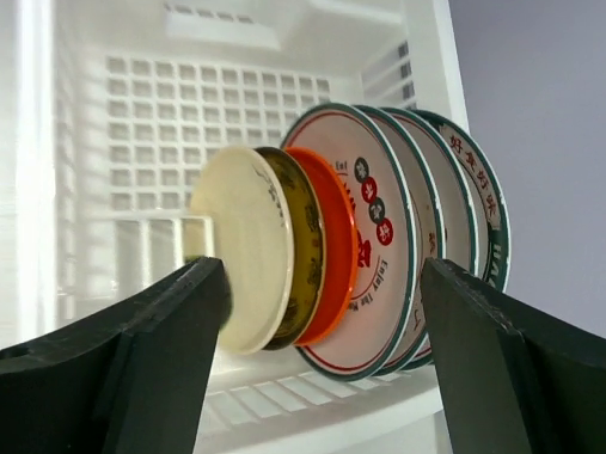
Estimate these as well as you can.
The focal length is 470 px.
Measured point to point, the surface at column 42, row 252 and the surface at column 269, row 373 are 0.233m apart.
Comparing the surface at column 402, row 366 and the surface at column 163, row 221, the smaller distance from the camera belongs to the surface at column 402, row 366.
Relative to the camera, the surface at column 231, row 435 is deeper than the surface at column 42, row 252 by 0.046m.
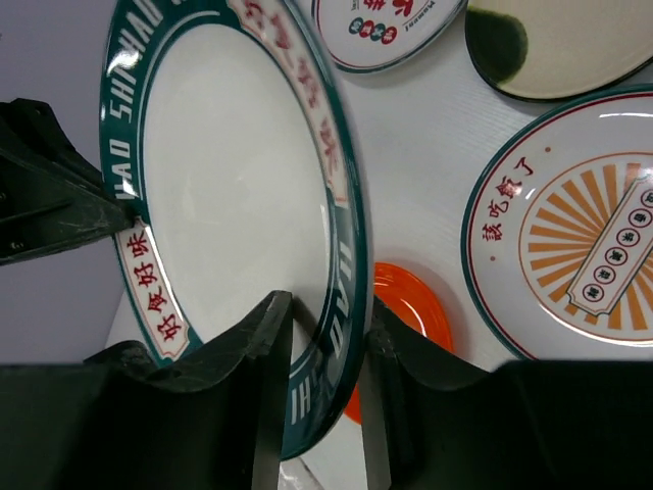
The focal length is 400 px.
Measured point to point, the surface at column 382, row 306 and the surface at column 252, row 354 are 0.048m apart.
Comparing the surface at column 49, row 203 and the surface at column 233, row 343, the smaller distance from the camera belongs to the surface at column 233, row 343.
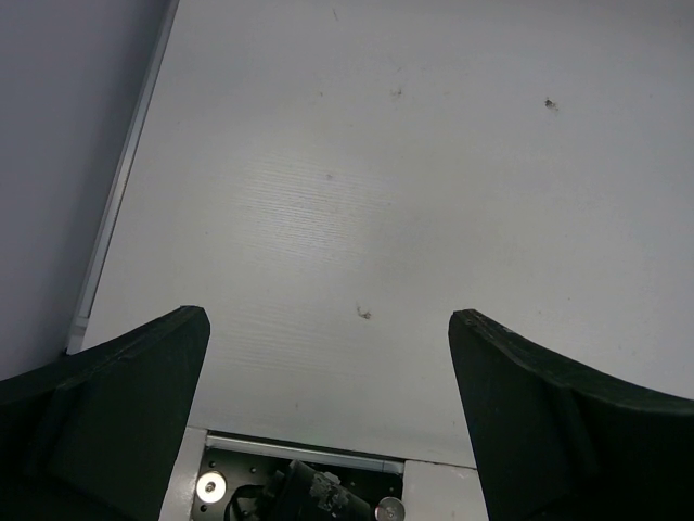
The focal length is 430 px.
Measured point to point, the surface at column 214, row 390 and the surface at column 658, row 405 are 0.421m apart.
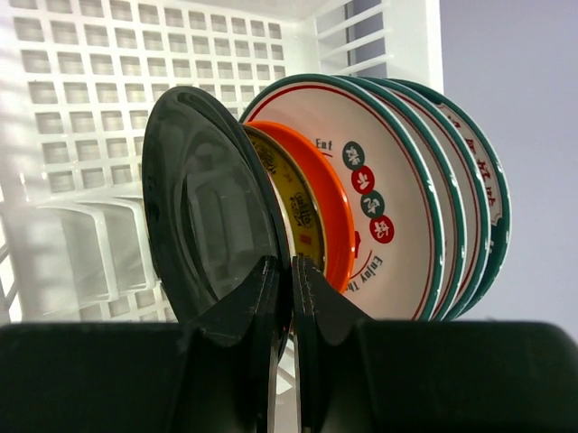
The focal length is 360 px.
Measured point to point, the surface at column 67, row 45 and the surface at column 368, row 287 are 0.262m apart.
